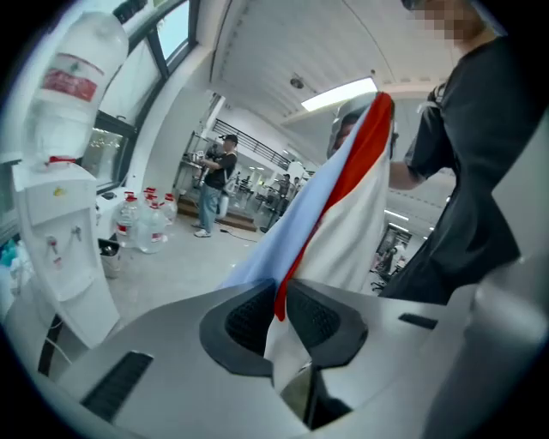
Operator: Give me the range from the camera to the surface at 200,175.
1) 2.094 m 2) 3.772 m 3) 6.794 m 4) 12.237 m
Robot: 2)
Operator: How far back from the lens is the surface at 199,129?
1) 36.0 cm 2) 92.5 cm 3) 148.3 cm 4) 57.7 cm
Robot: 3)
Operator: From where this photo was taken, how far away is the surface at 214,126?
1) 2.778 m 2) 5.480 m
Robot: 2)
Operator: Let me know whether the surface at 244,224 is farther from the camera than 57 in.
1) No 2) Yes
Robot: 2)
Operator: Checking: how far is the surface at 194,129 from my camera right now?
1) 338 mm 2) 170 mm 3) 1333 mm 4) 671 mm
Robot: 3)
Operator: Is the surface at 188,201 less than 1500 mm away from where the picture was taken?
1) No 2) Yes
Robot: 1)
